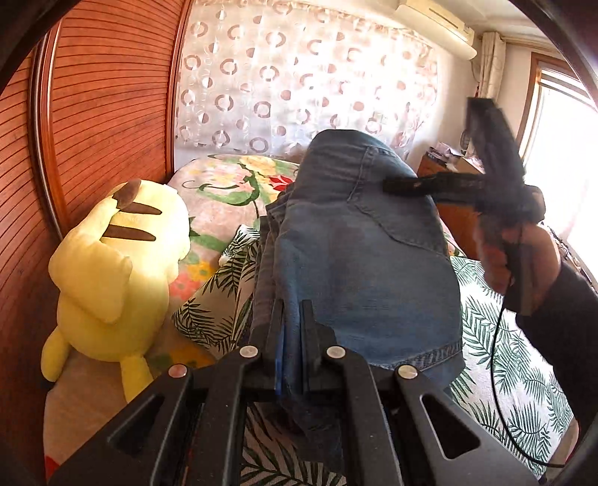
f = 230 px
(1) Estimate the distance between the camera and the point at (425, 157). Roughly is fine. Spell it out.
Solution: one hundred eighty-nine centimetres
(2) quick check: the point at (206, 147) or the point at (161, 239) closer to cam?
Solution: the point at (161, 239)
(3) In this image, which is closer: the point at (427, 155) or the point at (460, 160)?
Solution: the point at (460, 160)
